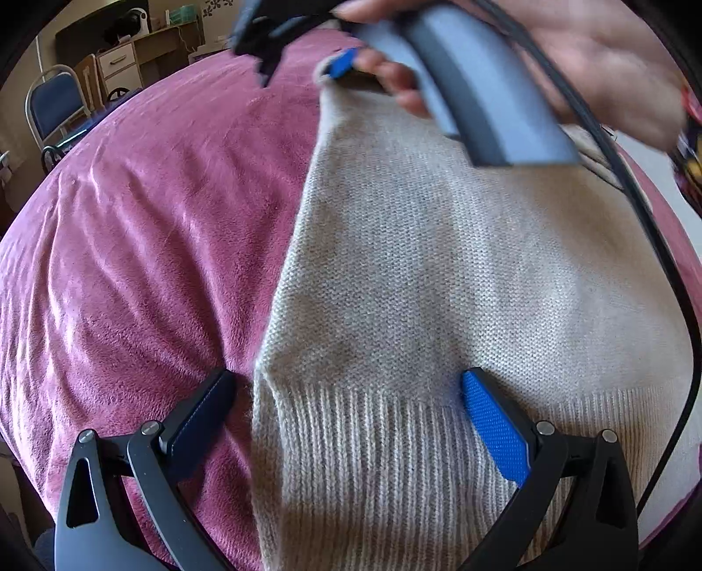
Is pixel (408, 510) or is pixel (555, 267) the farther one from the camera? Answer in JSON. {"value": "pixel (555, 267)"}
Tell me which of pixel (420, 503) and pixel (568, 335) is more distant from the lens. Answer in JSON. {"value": "pixel (568, 335)"}
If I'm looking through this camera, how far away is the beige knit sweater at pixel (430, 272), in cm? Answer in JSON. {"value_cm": 12.0}
